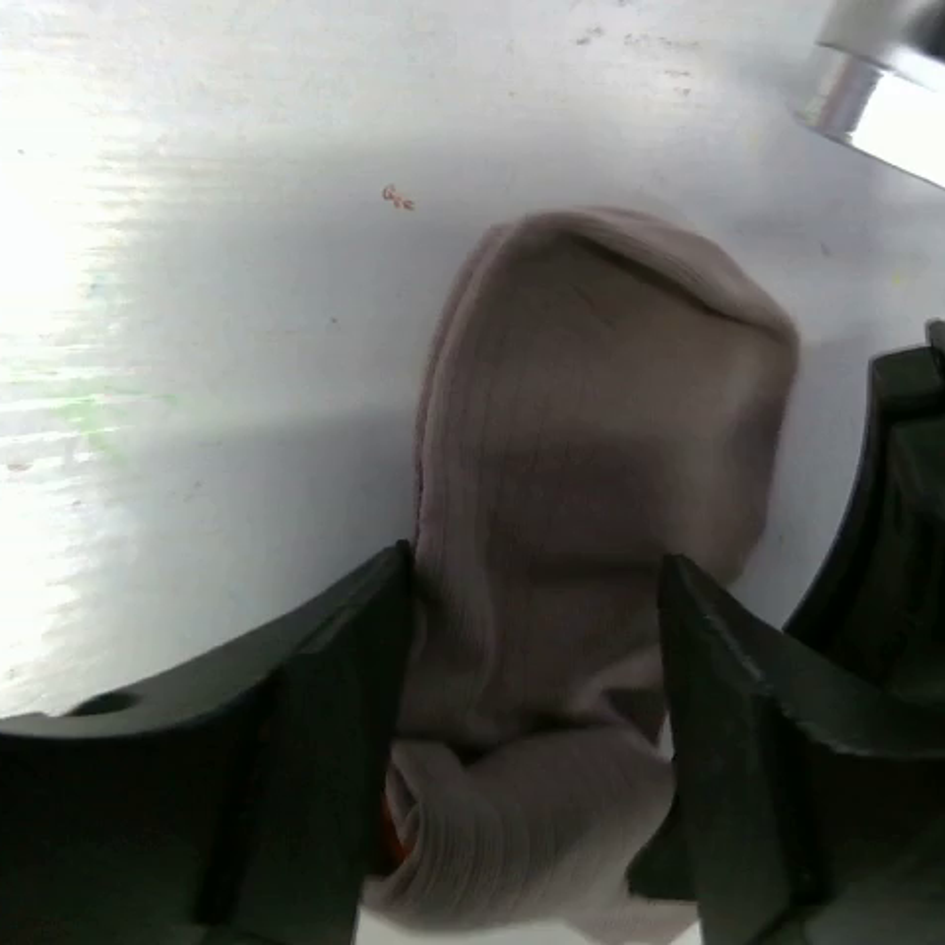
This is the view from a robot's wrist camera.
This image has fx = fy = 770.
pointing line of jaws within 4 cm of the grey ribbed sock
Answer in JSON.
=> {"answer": true}
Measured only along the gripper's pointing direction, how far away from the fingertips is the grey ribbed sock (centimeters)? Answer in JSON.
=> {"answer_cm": 3.3}
